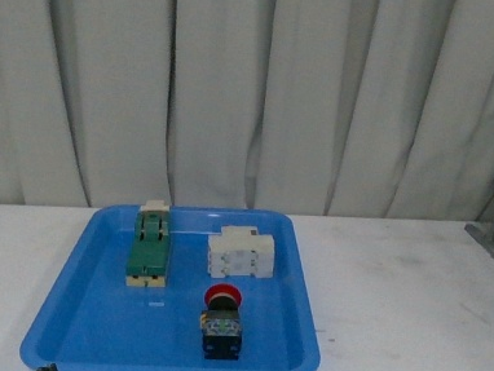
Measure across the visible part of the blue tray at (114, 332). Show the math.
Physical span ≈ 26.5 cm
Opposite edges: (53, 288), (310, 302)
Apparent span = √((310 - 53)² + (302 - 288)²) = 257 px
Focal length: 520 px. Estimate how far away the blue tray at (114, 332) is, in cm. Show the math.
Distance from the camera = focal length · physical span / apparent span = 520 · 26.5 / 257 = 53.6 cm
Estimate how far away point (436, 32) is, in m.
0.628
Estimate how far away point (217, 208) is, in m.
0.721
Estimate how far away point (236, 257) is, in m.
0.611
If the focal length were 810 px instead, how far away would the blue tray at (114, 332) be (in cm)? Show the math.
Distance from the camera = focal length · physical span / apparent span = 810 · 26.5 / 257 = 83.5 cm
